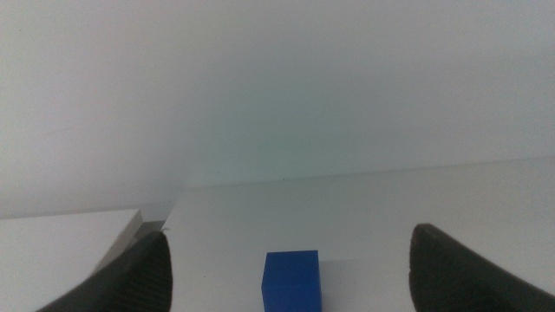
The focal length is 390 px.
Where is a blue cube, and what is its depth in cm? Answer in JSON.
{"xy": [291, 293], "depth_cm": 33.9}
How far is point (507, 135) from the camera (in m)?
0.611
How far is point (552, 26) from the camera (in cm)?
54.7
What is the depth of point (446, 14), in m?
0.546
